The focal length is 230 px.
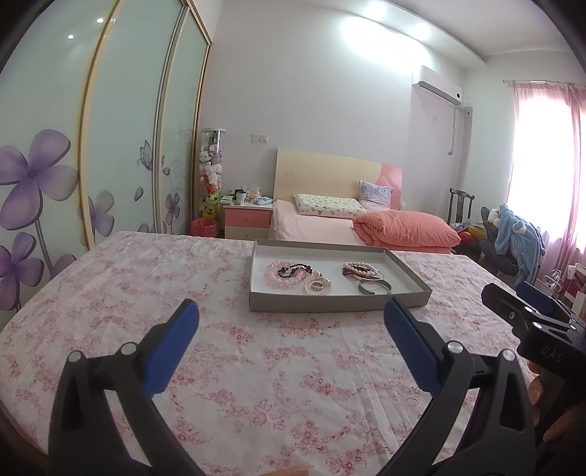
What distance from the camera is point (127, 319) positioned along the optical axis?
0.24m

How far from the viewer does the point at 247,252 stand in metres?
0.50

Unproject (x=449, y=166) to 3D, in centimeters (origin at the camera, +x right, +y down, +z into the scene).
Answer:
(222.4, -102.1, 250.1)

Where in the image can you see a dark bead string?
[288, 272]

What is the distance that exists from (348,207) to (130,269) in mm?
1910

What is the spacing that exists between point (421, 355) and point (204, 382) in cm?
21.5

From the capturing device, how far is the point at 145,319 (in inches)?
9.96

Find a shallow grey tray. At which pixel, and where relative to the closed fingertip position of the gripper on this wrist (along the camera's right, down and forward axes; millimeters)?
[330, 305], offset (57, 64, 192)

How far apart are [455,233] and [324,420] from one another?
162.3cm

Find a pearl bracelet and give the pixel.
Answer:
(317,286)

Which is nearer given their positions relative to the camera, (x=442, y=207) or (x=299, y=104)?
(x=299, y=104)

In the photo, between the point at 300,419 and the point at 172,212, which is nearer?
the point at 300,419

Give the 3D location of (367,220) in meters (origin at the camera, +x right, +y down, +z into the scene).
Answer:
(0.534, -0.126, 1.525)

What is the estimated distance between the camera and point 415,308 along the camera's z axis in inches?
13.86

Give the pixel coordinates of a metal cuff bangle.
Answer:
[374,286]

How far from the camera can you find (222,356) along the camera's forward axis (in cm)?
22.9

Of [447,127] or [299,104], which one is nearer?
[299,104]

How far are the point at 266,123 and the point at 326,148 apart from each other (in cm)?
68.7

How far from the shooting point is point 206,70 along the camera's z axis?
177.8 centimetres

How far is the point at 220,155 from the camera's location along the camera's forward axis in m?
2.00

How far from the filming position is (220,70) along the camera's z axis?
1.80 metres
